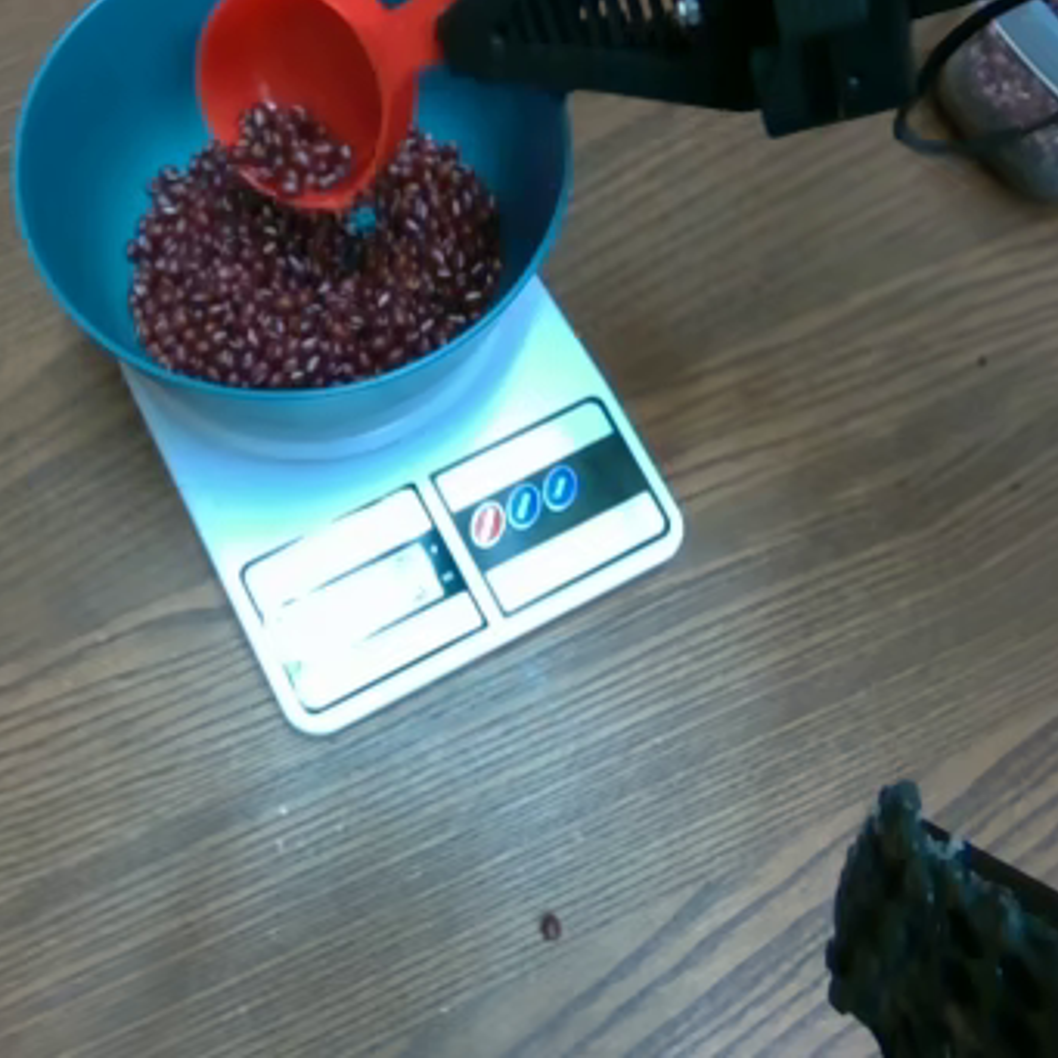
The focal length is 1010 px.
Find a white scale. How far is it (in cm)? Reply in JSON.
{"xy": [407, 544], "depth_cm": 34.7}
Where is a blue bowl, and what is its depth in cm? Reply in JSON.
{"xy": [110, 125], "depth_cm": 34.0}
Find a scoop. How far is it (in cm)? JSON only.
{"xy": [308, 48], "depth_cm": 28.4}
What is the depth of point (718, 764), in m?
0.340
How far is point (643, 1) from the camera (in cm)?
23.5
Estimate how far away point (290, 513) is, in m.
0.348
